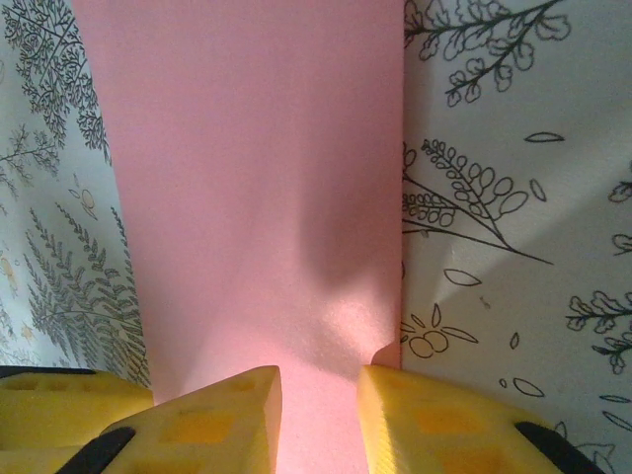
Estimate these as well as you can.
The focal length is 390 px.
The spot at (431, 379) is at a depth of 8 cm.
Between the paper @ (257, 178) and the spot at (131, 358), the greater distance from the camera belongs to the spot at (131, 358).
Checking the spot at (31, 48) against the spot at (477, 417), the one with less depth is the spot at (477, 417).
Of the two, the spot at (336, 457) and the spot at (478, 192), the farther is the spot at (336, 457).
